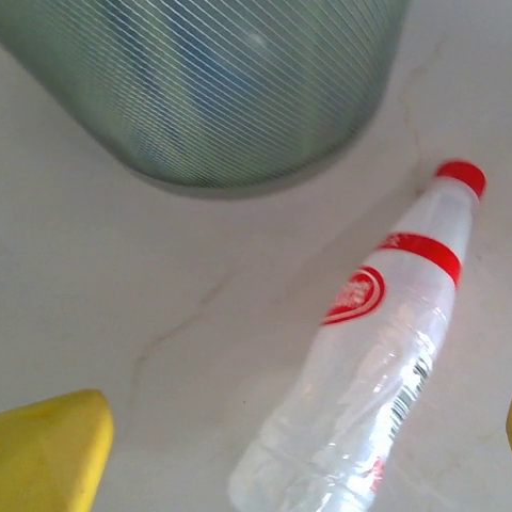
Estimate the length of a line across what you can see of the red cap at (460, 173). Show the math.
True span ≈ 2.5 cm
Endpoints: (444, 164), (484, 186)
Apparent span = √((484 - 444)² + (186 - 164)²) = 46 px
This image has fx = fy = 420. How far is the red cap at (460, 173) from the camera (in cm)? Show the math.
Depth = focal length × true span / apparent span = 420 × 2.5 / 46 = 22.8 cm
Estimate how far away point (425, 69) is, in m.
0.29
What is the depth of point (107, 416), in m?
0.09
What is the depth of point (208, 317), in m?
0.24
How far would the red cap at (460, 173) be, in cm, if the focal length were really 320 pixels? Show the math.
Depth = focal length × true span / apparent span = 320 × 2.5 / 46 = 17.4 cm
